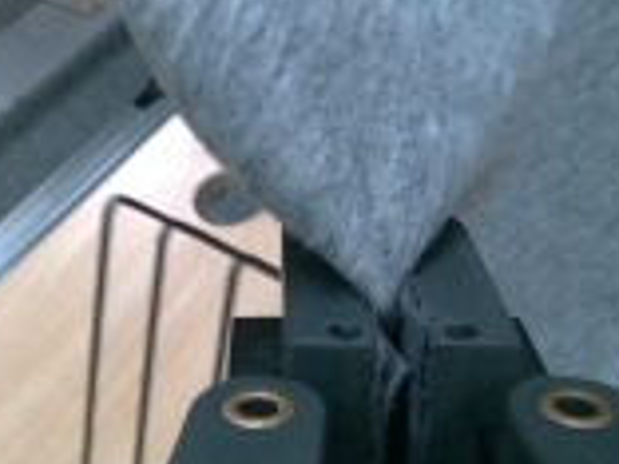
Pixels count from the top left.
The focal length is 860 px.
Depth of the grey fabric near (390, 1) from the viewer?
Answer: 88 millimeters.
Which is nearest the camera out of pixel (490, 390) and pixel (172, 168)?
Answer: Pixel (490, 390).
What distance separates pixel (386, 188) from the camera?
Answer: 92 millimeters.
